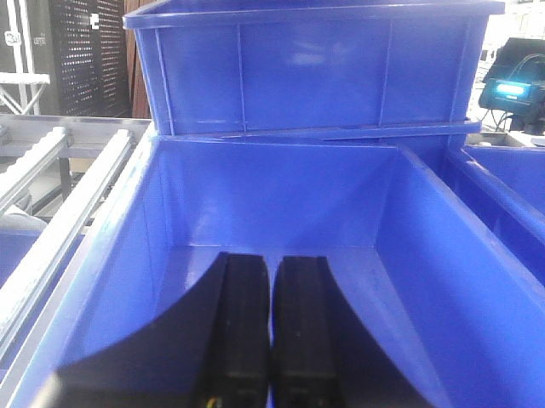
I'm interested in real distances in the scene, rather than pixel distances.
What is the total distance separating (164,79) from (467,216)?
38.3cm

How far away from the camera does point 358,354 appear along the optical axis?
0.249ft

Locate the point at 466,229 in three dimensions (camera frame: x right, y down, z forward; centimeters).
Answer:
(19.3, 4.3, 40.1)

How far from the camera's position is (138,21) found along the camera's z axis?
494 mm

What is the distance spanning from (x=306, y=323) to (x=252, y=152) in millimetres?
487

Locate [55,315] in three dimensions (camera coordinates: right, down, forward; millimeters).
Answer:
(-127, 81, 261)

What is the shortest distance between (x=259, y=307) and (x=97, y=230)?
296 mm

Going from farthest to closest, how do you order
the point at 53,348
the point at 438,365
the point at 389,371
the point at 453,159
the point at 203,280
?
the point at 453,159 > the point at 438,365 > the point at 53,348 > the point at 203,280 > the point at 389,371

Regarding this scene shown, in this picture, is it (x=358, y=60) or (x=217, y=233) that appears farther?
(x=217, y=233)

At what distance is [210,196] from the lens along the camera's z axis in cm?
59.0

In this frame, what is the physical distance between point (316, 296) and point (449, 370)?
39.8cm

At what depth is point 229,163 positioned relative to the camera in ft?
1.871

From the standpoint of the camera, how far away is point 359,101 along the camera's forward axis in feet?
1.890

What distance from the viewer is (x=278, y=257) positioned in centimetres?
59.8

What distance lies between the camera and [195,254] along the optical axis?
602 mm

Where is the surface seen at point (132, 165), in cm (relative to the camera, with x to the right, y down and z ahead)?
(-15.0, -2.3, 48.5)

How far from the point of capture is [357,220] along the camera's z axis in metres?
0.615

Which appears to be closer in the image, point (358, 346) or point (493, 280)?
point (358, 346)

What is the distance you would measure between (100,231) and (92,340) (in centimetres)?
9.7

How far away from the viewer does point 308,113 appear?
22.65 inches

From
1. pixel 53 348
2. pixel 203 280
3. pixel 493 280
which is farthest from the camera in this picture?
pixel 493 280

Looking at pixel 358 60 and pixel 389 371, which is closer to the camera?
pixel 389 371

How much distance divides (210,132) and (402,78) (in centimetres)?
26.8
